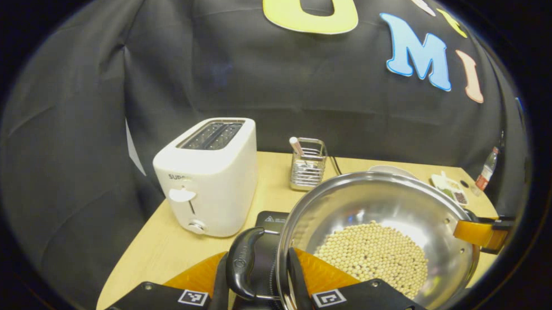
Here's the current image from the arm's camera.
distance camera to the spot at 204,212: 9 inches.
toaster (x, y): 210,176
the spot at 411,141 depth estimate: 22 inches.
induction cooktop pixel: 271,220
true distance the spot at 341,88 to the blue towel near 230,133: No blue towel in view.
